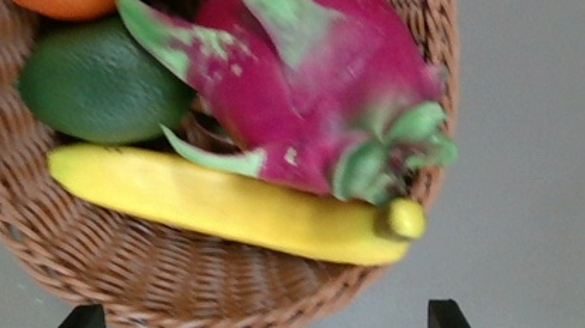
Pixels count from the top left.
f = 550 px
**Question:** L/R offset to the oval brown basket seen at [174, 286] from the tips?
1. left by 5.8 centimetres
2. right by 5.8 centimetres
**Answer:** 1.

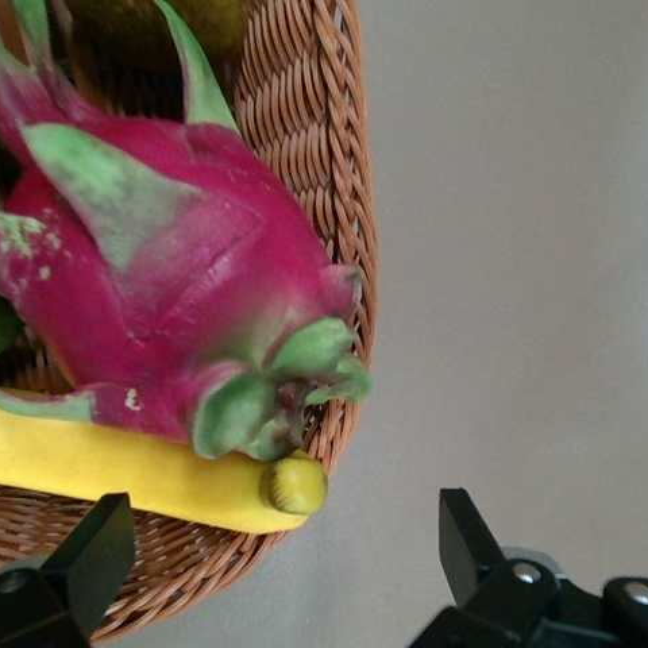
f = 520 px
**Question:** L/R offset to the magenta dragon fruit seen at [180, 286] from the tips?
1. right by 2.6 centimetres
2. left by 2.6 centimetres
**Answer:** 2.

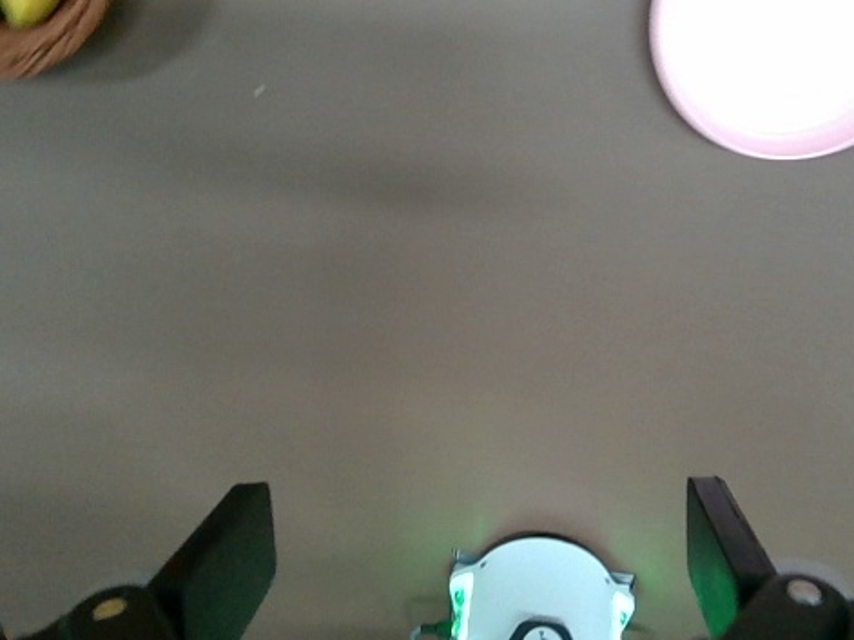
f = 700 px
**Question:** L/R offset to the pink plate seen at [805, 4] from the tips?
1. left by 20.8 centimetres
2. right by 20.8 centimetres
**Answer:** 2.

